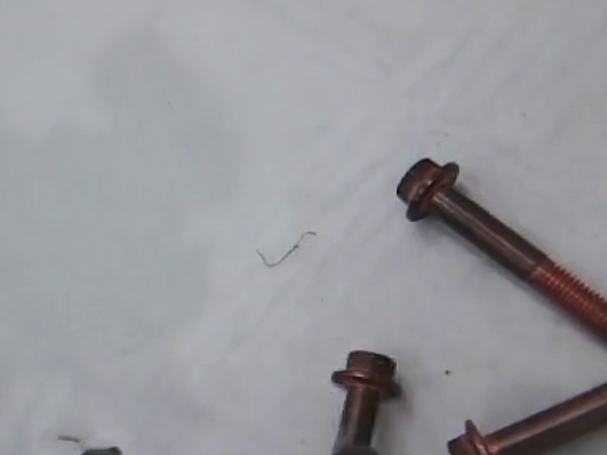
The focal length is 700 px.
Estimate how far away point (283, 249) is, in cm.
23.2
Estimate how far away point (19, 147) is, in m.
0.293
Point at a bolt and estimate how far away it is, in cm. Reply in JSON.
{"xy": [425, 188], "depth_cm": 20.4}
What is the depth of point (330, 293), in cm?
22.2
